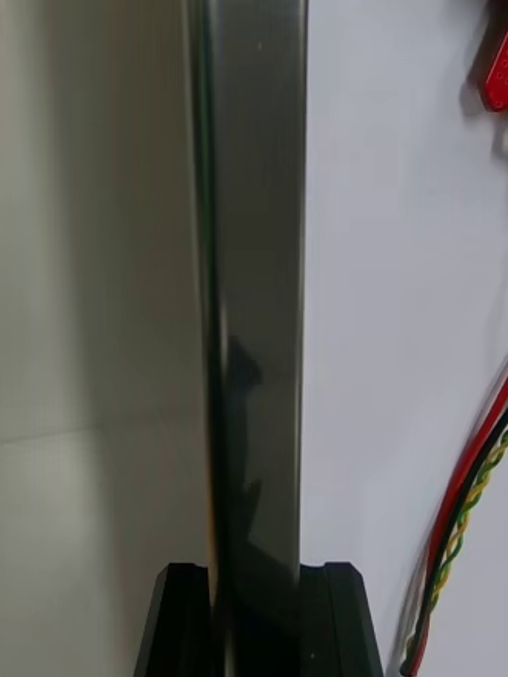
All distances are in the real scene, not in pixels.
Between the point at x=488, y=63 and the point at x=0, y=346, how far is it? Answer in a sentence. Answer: Taking depth into account, the point at x=0, y=346 and the point at x=488, y=63 are 10.7 centimetres apart.
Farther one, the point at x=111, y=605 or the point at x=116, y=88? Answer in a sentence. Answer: Comparing how far the point at x=111, y=605 and the point at x=116, y=88 are from the camera, the farther is the point at x=111, y=605.
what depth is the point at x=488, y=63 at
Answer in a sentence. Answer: The point at x=488, y=63 lies at roughly 11.7 centimetres from the camera.
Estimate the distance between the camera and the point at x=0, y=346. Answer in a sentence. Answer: The point at x=0, y=346 sits 10.2 centimetres from the camera.
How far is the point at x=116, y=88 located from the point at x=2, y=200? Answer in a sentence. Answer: The 3D distance between the point at x=116, y=88 and the point at x=2, y=200 comes to 2.5 centimetres.
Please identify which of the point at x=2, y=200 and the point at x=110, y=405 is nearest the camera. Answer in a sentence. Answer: Of the point at x=2, y=200 and the point at x=110, y=405, the shallower in depth is the point at x=2, y=200.
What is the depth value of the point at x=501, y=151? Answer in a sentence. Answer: Seen from the camera, the point at x=501, y=151 lies at a depth of 12.7 centimetres.
